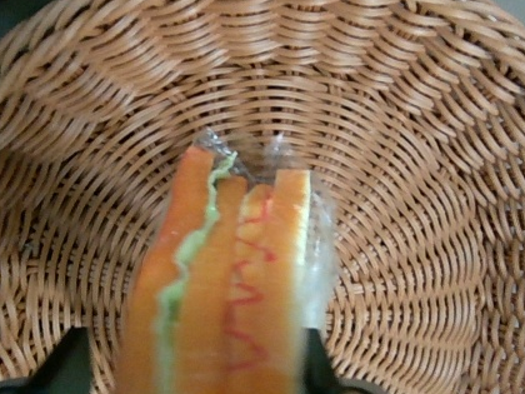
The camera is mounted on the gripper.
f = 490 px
Lining the jaws up with the sandwich at (x=223, y=313) requires a translation of 0.010 m to the right and 0.028 m up.
As far as I can tell, the sandwich at (x=223, y=313) is 0.124 m from the camera.
